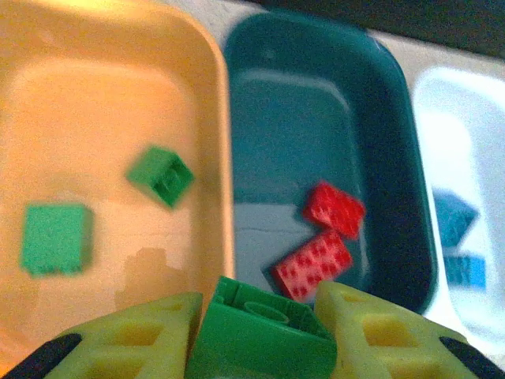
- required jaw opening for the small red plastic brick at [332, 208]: 3.4 cm
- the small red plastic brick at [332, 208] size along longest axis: 5.0 cm
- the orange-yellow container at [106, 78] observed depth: 24.2 cm
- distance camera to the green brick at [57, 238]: 18.2 cm
